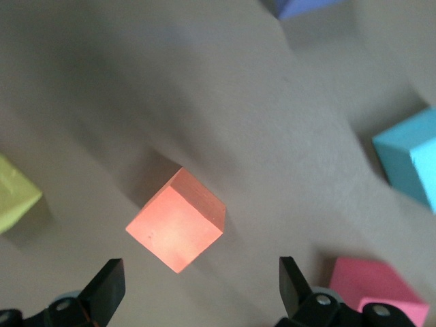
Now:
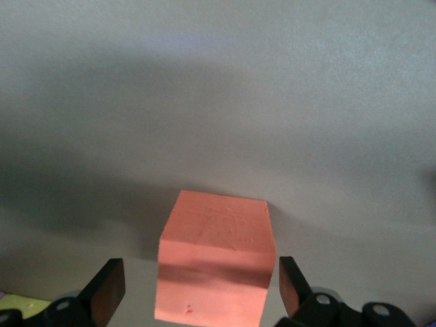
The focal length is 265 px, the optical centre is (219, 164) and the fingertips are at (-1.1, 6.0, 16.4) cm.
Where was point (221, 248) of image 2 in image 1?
[199, 212]
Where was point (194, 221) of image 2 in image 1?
[187, 188]
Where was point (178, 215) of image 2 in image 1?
[177, 178]
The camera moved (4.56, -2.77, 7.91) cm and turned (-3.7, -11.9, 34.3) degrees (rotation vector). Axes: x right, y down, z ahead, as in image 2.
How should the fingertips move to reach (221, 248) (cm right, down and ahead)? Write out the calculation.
Same point in image 1: (199, 212)
Lens distortion: small
With the camera's turn undone = (199, 212) rotated by (3.7, 11.9, -34.3) degrees = (277, 183)
Disparity in y = 183 - 248 = -65 px
Pixels from centre = 183 - 164 = 19 px
Depth = (focal length * move down - pixels from centre * move ahead) / disparity = (265 * (-2.77) - 19 * 7.91) / (-65) = (-734.05 - 150.29) / (-65) = -884.34 / (-65) = 13.6 cm
Right of the camera = (x - centre x) * depth / focal length = (221 - 219) * 13.6 / 265 = 0.1 cm
Down from the camera = (y - centre y) * depth / focal length = (248 - 164) * 13.6 / 265 = 4.3 cm
From the fingertips = (right, down, depth) - fingertips = (0.1, 4.3, 13.6) - (-1.1, 6.0, 16.4) = (1.2, -1.7, -2.8) cm
Is that point where the fingertips would close? no
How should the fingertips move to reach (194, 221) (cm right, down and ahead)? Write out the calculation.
Same point in image 1: (187, 188)
Lens distortion: small
With the camera's turn undone = (187, 188) rotated by (3.7, 11.9, -34.3) degrees = (253, 170)
Disparity in x = 253 - 194 = 59 px
Pixels from centre = 253 - 219 = 34 px
Depth = (focal length * move right - pixels from centre * move ahead) / disparity = (265 * 4.56 - 34 * 7.91) / 59 = (1208.4 - 268.94) / 59 = 939.46 / 59 = 15.9 cm
Right of the camera = (x - centre x) * depth / focal length = (194 - 219) * 15.9 / 265 = -1.5 cm
Down from the camera = (y - centre y) * depth / focal length = (221 - 164) * 15.9 / 265 = 3.4 cm
From the fingertips = (right, down, depth) - fingertips = (-1.5, 3.4, 15.9) - (-1.1, 6.0, 16.4) = (-0.4, -2.6, -0.5) cm
Is that point where the fingertips would close? no
